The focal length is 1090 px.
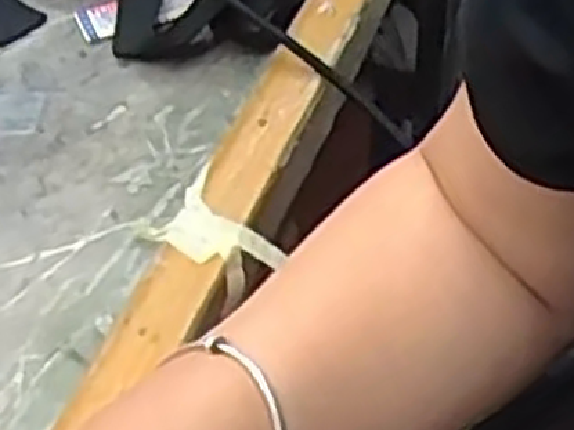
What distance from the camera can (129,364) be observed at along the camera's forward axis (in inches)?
15.92

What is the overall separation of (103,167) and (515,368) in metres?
0.211

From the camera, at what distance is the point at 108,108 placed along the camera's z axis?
52.5 cm

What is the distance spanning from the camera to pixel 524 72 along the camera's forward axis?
0.328 meters

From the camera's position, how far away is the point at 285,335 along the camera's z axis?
1.203 ft

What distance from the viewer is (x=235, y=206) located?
450 millimetres

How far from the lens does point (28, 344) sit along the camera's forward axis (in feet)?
1.417

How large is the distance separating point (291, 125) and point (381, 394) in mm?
153

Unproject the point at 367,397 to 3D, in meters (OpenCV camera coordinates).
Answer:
(0.027, 0.061, 0.373)

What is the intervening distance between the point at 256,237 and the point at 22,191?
11.8 centimetres

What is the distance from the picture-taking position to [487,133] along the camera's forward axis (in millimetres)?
354

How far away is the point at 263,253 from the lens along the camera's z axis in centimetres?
44.9

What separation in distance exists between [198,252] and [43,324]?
0.068 m

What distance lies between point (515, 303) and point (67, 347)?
0.174 metres

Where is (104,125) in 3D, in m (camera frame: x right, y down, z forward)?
(-0.088, -0.043, 0.518)

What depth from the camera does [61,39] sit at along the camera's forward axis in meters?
0.562

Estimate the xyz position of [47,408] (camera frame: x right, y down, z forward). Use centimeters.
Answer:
(-9.0, 7.3, 41.8)

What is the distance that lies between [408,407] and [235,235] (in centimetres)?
10.4
